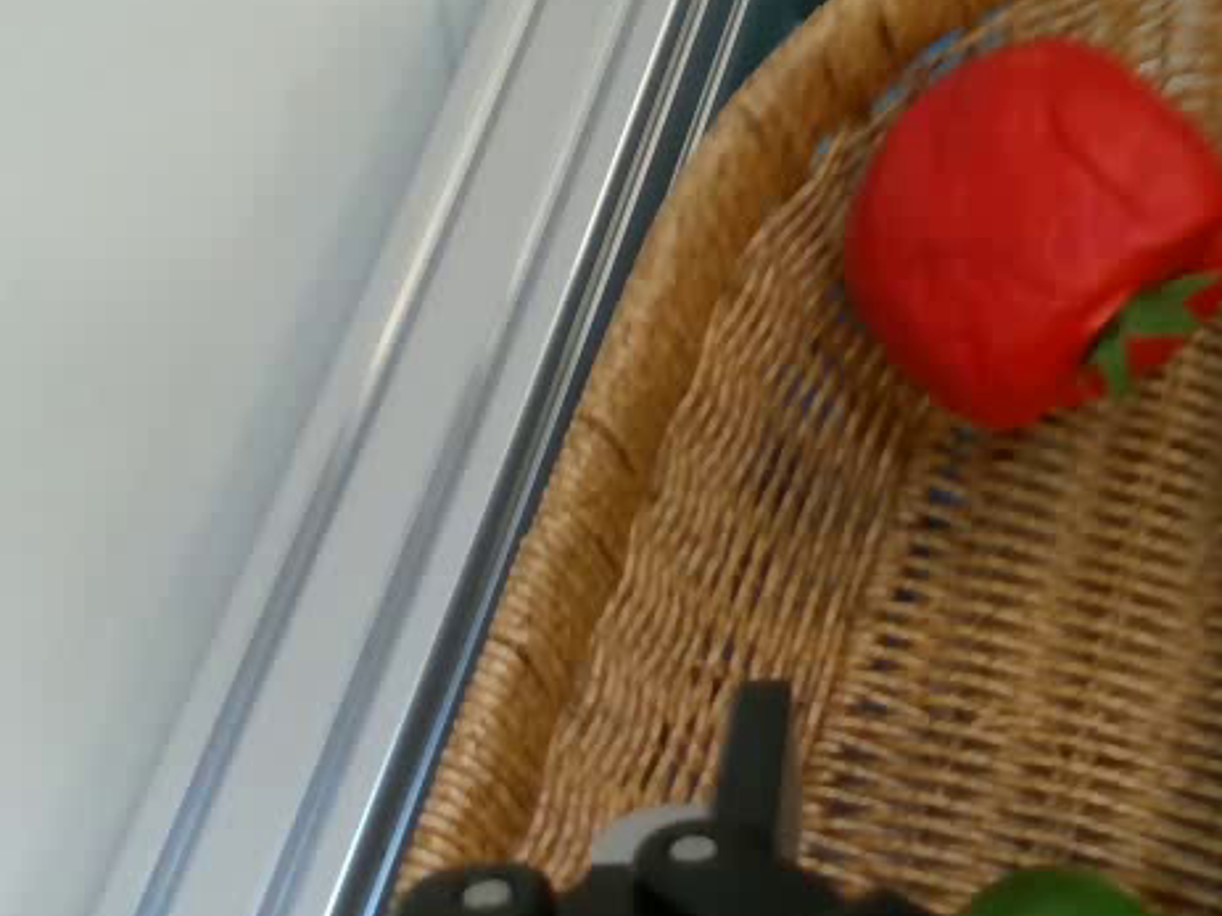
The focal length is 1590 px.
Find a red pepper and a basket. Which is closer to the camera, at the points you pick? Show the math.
Red pepper: pixel (1046, 225), depth ≈ 29.3 cm
Basket: pixel (1030, 632), depth ≈ 33.0 cm
Compare the depths: 29.3 < 33.0
Closer to the camera: red pepper
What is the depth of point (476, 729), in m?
0.266
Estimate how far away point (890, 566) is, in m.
0.338
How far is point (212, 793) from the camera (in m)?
0.367
